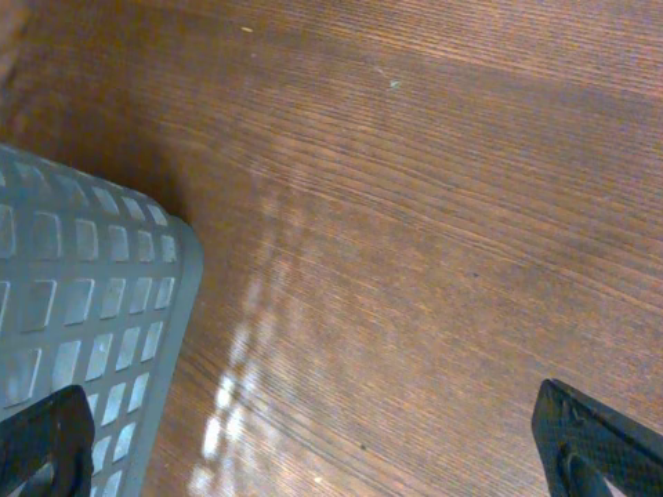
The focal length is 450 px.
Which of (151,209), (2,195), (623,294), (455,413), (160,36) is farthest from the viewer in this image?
(160,36)

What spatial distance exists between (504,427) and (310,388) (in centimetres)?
12.4

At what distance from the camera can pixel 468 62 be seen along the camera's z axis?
0.914 feet

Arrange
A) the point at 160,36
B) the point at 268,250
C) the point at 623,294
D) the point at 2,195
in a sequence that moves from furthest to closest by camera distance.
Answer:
the point at 160,36
the point at 268,250
the point at 623,294
the point at 2,195

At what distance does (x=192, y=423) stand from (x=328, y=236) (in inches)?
7.09

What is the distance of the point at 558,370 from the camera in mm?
249

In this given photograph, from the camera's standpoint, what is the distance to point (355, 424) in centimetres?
29.2

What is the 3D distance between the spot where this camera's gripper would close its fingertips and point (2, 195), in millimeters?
166

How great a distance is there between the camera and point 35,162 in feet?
0.71

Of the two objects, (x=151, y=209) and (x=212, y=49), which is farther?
(x=212, y=49)

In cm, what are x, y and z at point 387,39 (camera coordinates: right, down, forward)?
(3.7, -14.0, 30.0)

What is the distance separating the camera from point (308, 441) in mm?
303

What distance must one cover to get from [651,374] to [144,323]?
0.29 meters

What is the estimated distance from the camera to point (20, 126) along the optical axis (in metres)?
0.44

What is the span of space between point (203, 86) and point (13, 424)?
331mm

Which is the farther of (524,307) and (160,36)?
(160,36)

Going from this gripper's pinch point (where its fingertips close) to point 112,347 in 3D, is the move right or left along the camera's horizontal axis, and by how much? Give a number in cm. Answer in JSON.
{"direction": "left", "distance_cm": 12.5}

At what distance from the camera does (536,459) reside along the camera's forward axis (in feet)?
0.82

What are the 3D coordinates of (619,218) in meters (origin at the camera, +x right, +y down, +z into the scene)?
(0.154, -0.016, 0.243)

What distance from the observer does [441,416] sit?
272 millimetres

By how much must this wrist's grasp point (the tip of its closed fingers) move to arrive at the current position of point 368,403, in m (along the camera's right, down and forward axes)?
(0.028, 0.066, 0.194)

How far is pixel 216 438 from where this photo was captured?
33.2 cm

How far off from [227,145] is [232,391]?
0.610 feet

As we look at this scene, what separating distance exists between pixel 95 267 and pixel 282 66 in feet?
0.64

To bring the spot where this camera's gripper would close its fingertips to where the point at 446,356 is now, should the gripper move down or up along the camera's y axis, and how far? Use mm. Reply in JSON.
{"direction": "down", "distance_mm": 31}

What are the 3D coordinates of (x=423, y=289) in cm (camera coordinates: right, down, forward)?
(5.7, 2.5, 28.1)
